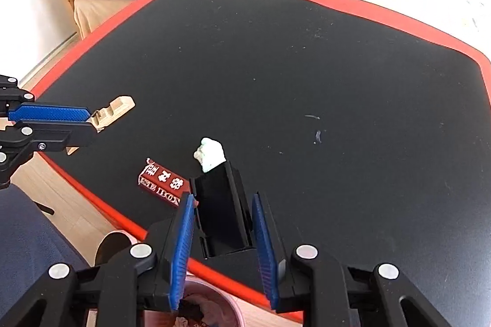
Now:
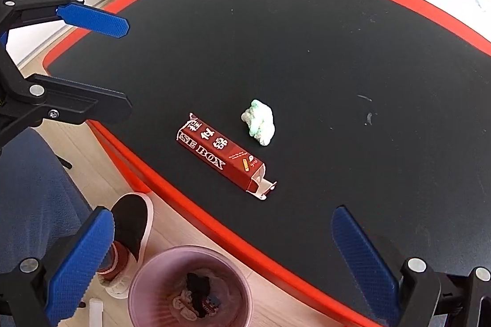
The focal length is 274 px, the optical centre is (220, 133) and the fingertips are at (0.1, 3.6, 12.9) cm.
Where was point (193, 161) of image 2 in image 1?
[155, 202]
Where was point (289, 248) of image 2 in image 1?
[247, 269]
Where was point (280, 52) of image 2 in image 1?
[226, 86]
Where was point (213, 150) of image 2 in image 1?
[171, 191]
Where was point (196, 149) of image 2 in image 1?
[156, 191]
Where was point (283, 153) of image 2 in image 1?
[237, 185]
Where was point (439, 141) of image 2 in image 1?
[395, 145]
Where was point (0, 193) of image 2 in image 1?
out of view
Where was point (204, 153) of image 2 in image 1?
[163, 194]
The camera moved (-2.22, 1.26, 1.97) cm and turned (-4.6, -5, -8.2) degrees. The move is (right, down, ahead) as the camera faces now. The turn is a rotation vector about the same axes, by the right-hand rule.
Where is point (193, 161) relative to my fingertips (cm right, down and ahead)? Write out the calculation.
Same point in image 1: (155, 202)
Lens distortion: too large to triangulate
Estimated depth ≈ 22.6 cm
Right of the camera = (x − centre x) × depth / focal length = (193 − 220) × 22.6 / 274 = -2.2 cm
Down from the camera = (y − centre y) × depth / focal length = (161 − 133) × 22.6 / 274 = 2.3 cm
From the fingertips = (right, down, depth) − fingertips = (-2.2, 2.3, 22.6) − (0.1, 3.6, 12.9) = (-2.3, -1.3, 9.7) cm
If I closed now, would that point be between the fingertips? no
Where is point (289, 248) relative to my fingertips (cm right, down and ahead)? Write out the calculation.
Same point in image 1: (247, 269)
Lens distortion: too large to triangulate
Estimated depth ≈ 17.8 cm
Right of the camera ≈ 4.9 cm
Down from the camera ≈ 8.2 cm
From the fingertips = (right, down, depth) − fingertips = (4.9, 8.2, 17.8) − (0.1, 3.6, 12.9) = (4.8, 4.6, 4.9) cm
If I closed now, would that point be between the fingertips? no
